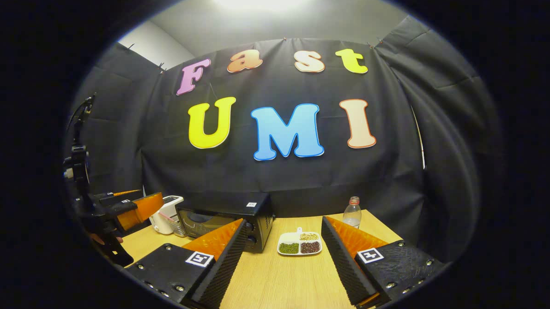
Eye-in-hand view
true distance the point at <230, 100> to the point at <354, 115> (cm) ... 65.4
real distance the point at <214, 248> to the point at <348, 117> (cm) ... 75.1
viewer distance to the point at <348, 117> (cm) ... 64.5
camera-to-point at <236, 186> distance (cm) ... 71.3
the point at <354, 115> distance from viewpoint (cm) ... 64.1
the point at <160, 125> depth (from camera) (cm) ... 78.8
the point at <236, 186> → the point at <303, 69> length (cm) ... 81.1
